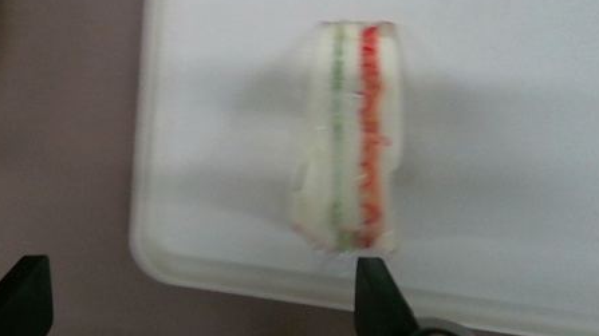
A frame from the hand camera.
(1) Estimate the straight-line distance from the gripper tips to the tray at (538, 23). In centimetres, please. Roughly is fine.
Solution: Close to 28 cm.
